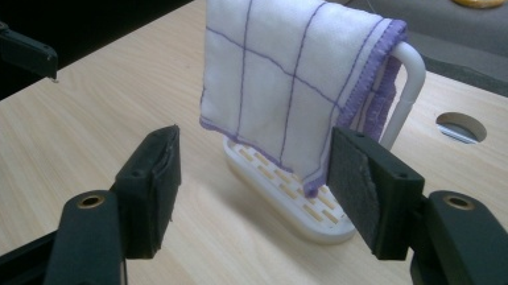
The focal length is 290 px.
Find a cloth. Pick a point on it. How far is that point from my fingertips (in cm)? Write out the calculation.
Where the fingertips would meet: at (250, 143), depth ≈ 11.2 cm
Cloth: at (285, 81), depth ≈ 18.6 cm
Ahead = object depth - fingertip depth = 18.6 - 11.2 = 7.4 cm
Right of the fingertips ≈ 2.9 cm
Down from the fingertips ≈ -3.6 cm
Straight-line distance = √(ahead² + right² + down²) = √(7.4² + 2.9² + (-3.6)²) = 8.7 cm
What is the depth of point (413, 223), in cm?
6.9
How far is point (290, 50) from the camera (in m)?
0.172
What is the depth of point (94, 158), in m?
0.363
